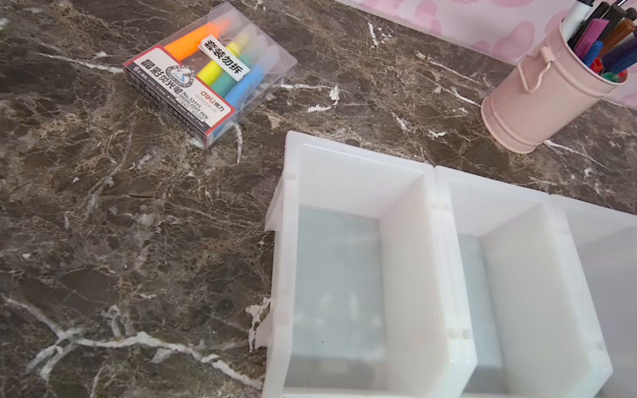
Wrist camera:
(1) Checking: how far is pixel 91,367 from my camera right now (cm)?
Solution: 20.6
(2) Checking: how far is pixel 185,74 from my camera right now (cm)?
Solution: 31.6
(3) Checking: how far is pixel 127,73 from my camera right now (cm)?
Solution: 30.5
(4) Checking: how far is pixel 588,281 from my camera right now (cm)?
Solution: 36.5
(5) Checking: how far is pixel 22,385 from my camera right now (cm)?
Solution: 19.1
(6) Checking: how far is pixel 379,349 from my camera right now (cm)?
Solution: 27.0
